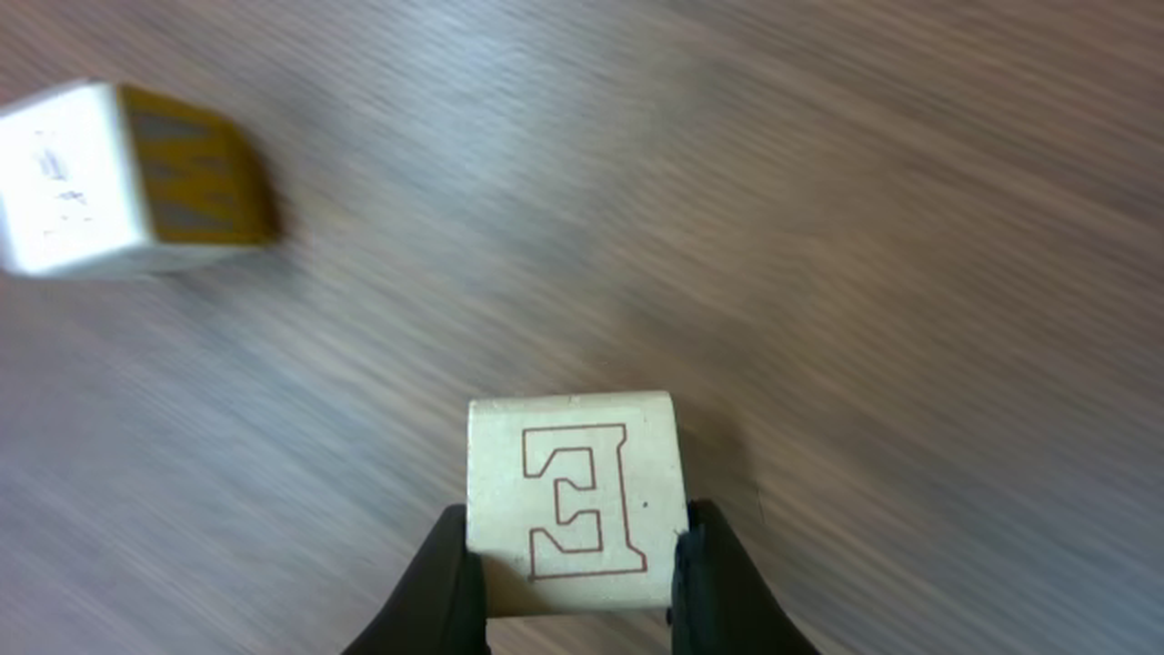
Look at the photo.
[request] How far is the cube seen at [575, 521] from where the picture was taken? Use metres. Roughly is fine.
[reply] 0.09m.
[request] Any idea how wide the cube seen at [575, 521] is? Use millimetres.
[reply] 33mm.
